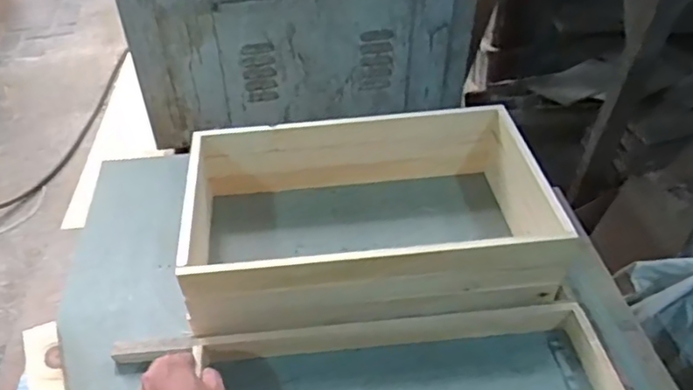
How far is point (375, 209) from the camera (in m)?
0.607
